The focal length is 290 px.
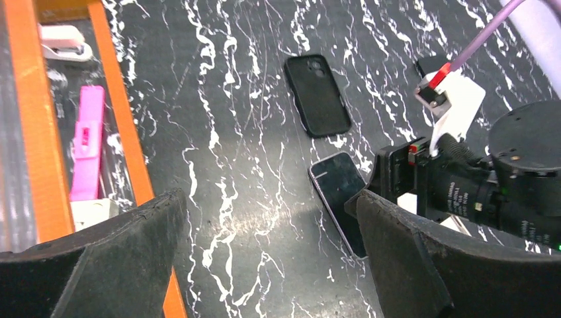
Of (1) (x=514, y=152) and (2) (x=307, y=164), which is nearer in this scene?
(1) (x=514, y=152)

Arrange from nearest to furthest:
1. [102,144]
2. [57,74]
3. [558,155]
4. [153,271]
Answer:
[153,271] < [558,155] < [102,144] < [57,74]

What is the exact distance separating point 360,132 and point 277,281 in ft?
0.86

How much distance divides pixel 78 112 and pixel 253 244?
0.29 metres

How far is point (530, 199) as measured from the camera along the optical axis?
18.4cm

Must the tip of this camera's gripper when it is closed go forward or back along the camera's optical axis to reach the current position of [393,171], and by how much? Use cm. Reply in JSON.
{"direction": "forward", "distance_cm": 11.6}

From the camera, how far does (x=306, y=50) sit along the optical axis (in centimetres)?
50.7

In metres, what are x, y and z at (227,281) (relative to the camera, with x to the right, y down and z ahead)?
(-0.058, 0.145, 0.347)

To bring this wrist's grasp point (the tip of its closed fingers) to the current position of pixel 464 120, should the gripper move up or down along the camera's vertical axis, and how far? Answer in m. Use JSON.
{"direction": "up", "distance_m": 0.055}

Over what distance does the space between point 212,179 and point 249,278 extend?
0.450 ft

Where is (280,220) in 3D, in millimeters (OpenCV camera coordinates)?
(7, 79, 386)

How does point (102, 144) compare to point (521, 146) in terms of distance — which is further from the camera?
point (102, 144)

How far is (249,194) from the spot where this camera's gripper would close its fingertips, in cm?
24.6

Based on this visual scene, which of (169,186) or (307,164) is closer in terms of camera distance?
(169,186)

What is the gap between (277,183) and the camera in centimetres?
40.5

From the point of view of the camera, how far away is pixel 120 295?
0.09m

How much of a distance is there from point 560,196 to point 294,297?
27.8 centimetres

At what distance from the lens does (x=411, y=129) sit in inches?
19.17

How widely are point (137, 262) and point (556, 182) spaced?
224 mm

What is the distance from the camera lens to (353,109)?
478 millimetres

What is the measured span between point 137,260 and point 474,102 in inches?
11.28

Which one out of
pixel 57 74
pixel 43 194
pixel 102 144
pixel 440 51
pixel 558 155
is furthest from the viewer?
pixel 440 51

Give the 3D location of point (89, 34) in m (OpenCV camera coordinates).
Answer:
(-0.279, -0.192, 0.425)

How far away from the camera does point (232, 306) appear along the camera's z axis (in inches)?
13.29

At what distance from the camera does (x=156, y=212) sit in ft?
0.37

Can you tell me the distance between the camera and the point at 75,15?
425 millimetres

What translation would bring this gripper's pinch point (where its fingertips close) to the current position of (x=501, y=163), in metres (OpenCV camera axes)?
(0.144, -0.017, 0.028)
